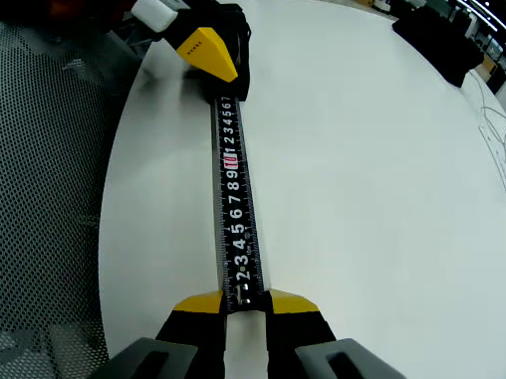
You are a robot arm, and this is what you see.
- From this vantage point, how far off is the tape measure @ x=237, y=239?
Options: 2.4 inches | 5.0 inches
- 5.0 inches
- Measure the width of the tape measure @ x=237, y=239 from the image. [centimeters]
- 2.4 centimeters
